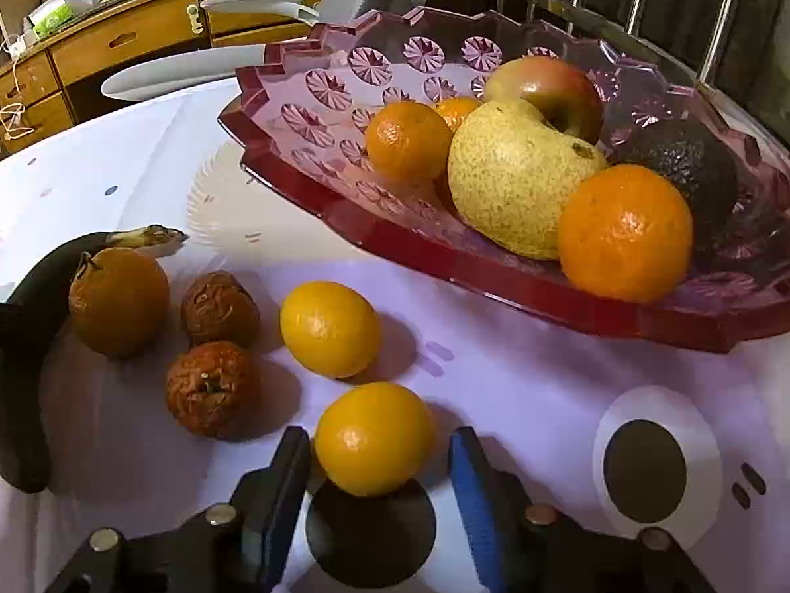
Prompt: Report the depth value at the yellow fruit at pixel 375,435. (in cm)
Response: 10.6 cm

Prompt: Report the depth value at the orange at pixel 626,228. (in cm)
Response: 9.3 cm

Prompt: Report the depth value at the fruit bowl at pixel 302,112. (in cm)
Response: 16.0 cm

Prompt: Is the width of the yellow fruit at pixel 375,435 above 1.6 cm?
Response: yes

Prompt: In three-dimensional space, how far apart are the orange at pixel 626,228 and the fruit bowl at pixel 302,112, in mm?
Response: 140 mm

